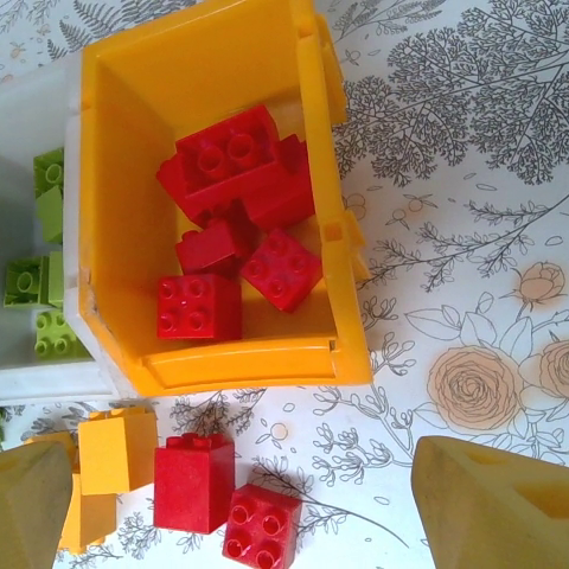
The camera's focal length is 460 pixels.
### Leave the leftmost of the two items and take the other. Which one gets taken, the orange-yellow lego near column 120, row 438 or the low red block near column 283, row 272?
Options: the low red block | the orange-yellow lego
the low red block

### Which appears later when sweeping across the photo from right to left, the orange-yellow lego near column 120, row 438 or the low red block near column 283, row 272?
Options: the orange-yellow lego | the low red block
the orange-yellow lego

